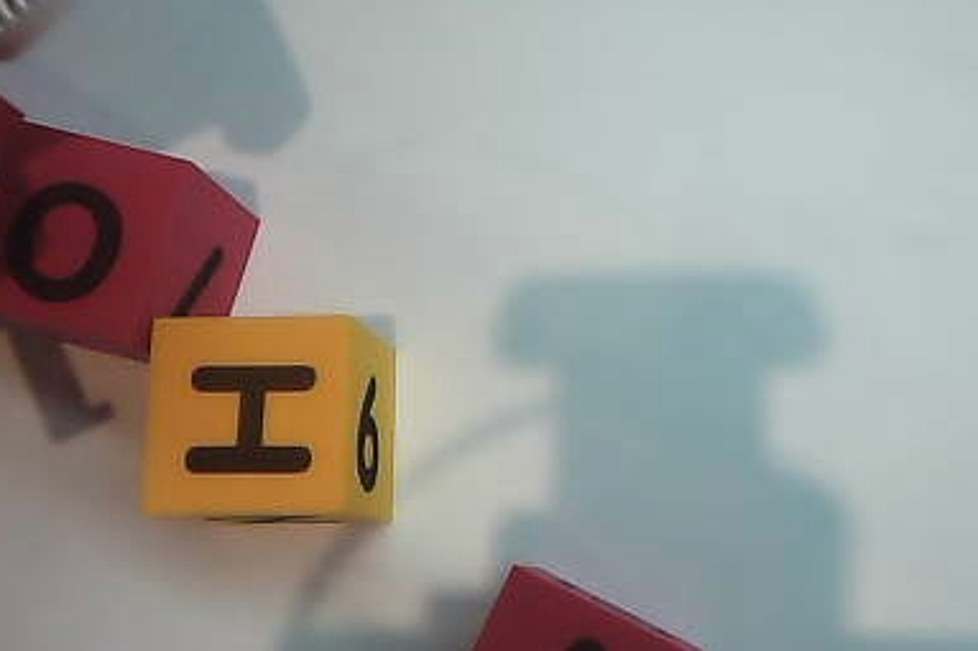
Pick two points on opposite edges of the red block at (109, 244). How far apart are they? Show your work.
Actual size ≈ 5.2 cm
Edges: (78, 344), (140, 149)
Size in pixels = √((140 − 78)² + (344 − 149)²) = 205 px
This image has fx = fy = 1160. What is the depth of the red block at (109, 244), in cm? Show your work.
Depth = focal length × actual size / size in pixels = 1160 × 5.2 / 205 = 29.4 cm
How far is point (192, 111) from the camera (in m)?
0.357
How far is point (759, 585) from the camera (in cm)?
31.9
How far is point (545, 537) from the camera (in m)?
0.325
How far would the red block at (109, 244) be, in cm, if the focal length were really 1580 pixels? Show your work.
Depth = focal length × actual size / size in pixels = 1580 × 5.2 / 205 = 40.1 cm
